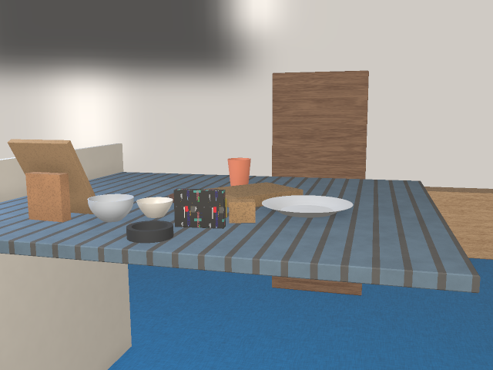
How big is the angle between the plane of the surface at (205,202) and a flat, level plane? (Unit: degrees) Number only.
90
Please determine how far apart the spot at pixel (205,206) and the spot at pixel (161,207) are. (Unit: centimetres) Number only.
15
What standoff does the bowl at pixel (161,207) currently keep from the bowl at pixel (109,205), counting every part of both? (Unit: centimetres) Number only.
1
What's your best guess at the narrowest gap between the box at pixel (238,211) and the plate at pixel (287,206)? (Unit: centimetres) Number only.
4
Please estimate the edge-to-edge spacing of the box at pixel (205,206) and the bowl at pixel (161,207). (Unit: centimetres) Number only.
7
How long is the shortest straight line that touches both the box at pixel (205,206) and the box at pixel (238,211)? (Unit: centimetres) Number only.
3
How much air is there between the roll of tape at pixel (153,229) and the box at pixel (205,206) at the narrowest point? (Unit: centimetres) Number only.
4
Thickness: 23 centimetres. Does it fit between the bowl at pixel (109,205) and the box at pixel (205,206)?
No
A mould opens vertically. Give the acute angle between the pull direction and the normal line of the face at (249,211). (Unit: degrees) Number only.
90
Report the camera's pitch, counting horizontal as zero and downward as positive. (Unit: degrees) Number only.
9
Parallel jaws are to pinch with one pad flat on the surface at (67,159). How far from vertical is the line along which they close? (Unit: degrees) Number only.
61
